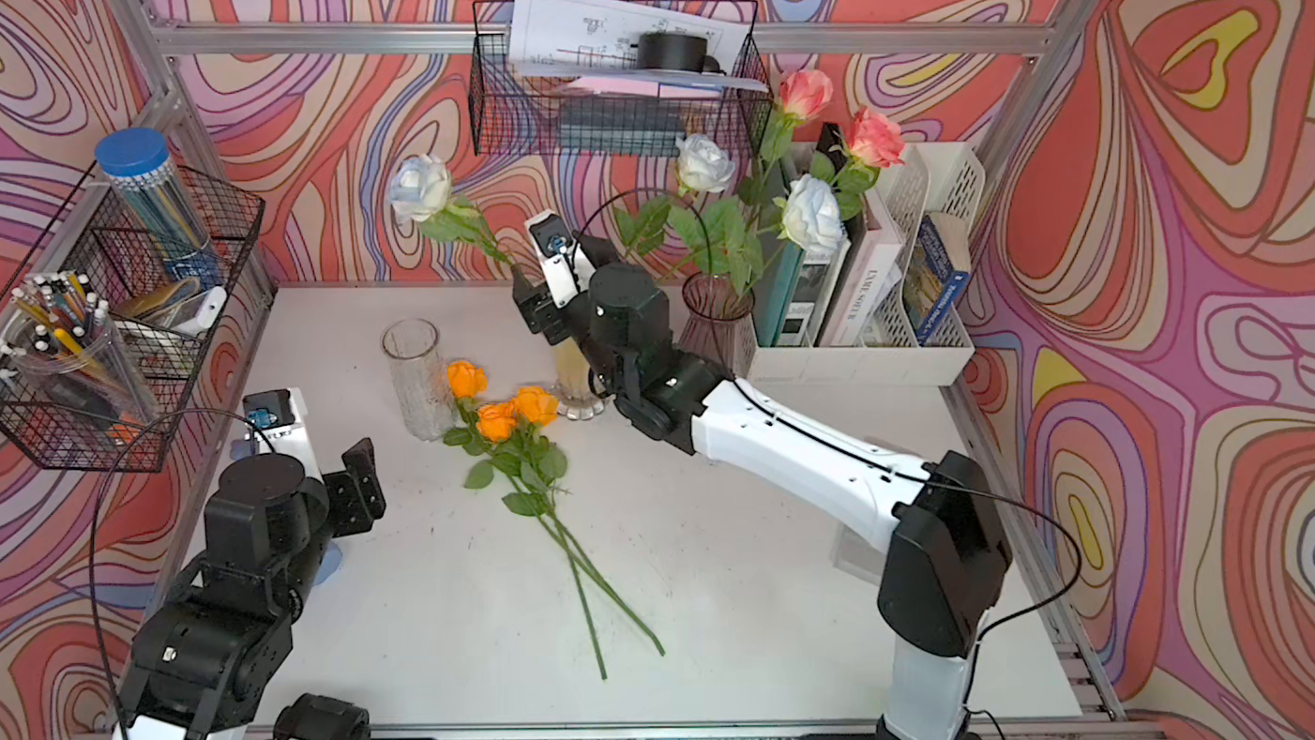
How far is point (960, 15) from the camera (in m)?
0.91
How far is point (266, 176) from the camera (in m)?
1.09
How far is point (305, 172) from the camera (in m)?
1.09
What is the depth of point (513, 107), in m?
1.02
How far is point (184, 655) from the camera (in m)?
0.44
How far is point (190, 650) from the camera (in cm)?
43.8
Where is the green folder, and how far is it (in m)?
(782, 258), 0.897 m
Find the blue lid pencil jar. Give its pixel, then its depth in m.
(138, 159), 0.703 m
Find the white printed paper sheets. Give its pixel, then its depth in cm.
(550, 27), 86.5 cm
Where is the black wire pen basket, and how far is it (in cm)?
(113, 336), 67.1 cm
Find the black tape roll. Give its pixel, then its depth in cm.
(672, 52), 83.5 cm
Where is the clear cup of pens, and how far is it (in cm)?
(61, 333), 57.5 cm
